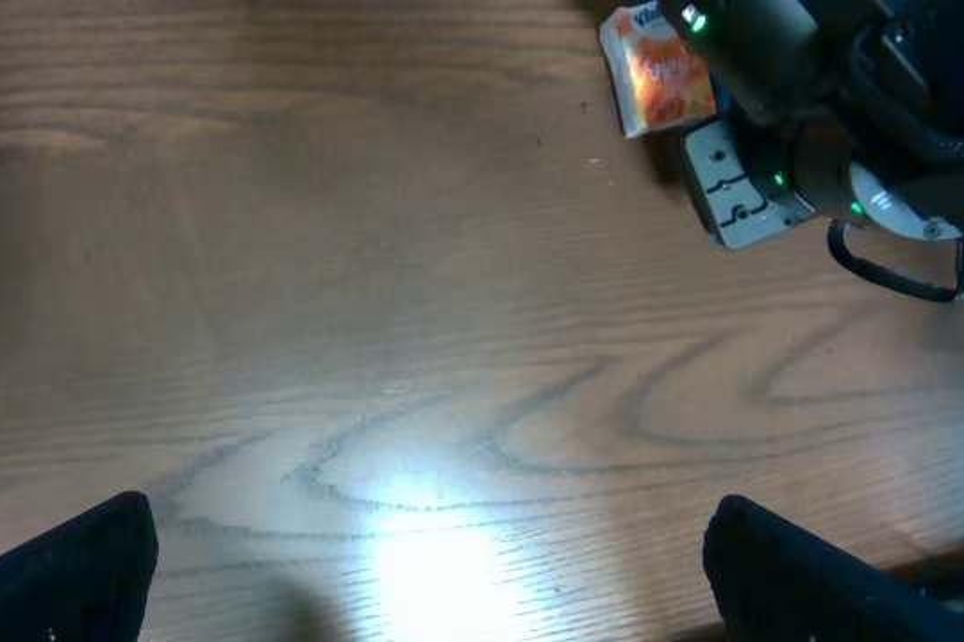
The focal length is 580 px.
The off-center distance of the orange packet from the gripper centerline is 141 mm right.
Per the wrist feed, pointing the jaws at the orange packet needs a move up.
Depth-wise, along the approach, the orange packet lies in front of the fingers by 300 mm.
